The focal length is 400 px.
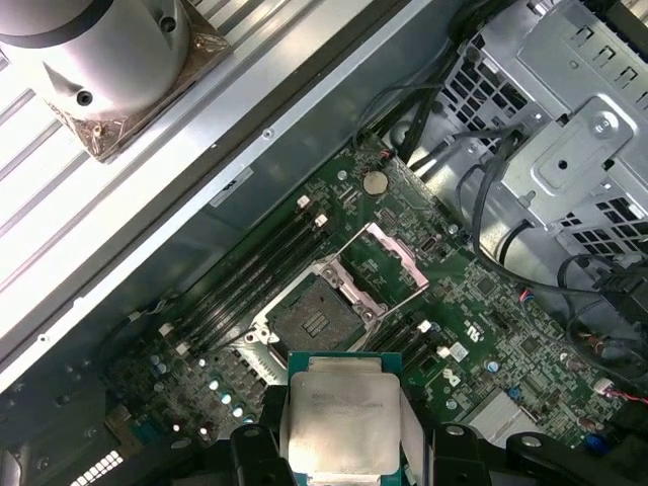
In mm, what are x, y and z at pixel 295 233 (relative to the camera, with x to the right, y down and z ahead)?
(-21, -11, 328)

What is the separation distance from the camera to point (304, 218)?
1.058 feet

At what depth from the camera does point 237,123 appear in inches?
7.22

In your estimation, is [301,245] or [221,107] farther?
[221,107]

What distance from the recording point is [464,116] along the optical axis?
33.2 cm

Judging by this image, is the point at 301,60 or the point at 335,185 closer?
the point at 335,185

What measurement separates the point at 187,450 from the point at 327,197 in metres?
0.251

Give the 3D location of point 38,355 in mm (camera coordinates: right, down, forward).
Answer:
(-129, 49, 181)

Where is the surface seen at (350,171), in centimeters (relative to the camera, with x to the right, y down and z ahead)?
(2.4, -6.3, 33.4)

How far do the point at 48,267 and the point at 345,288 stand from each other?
26.8 cm

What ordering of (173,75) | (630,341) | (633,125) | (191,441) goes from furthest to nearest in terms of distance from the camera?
1. (173,75)
2. (630,341)
3. (633,125)
4. (191,441)

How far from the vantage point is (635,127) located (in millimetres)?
250

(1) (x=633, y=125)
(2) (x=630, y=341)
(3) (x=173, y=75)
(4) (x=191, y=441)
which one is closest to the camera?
(4) (x=191, y=441)

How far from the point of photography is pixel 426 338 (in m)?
0.311

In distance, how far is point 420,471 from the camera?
0.381 ft

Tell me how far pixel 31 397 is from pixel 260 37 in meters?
0.330

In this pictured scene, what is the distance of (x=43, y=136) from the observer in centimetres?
36.7

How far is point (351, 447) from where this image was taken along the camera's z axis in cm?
15.2

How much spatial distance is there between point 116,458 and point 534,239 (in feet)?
1.203

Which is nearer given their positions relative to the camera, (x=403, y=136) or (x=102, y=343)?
(x=102, y=343)

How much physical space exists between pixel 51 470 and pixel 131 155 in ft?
0.826

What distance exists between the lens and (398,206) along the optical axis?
1.087 ft

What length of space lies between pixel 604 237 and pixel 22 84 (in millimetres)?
518
